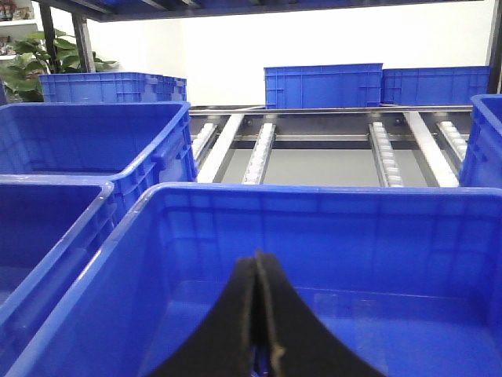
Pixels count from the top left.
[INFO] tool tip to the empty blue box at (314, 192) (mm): 349
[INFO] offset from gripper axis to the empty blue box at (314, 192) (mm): right by 72, down by 104
